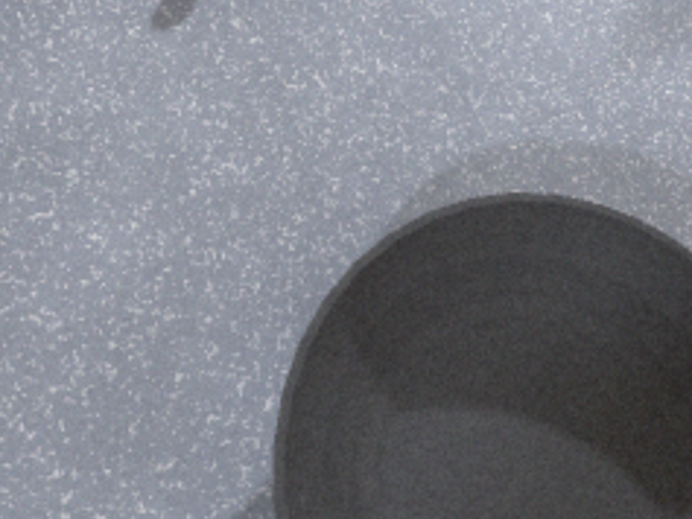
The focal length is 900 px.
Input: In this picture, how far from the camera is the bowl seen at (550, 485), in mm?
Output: 290 millimetres from the camera.
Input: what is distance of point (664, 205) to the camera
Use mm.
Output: Approximately 339 millimetres.
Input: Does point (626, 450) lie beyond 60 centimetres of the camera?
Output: no
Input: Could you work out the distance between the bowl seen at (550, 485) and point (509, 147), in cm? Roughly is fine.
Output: approx 12 centimetres
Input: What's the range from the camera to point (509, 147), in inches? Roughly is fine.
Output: That's 13 inches.
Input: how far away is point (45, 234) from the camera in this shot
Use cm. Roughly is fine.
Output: Its depth is about 30 centimetres.
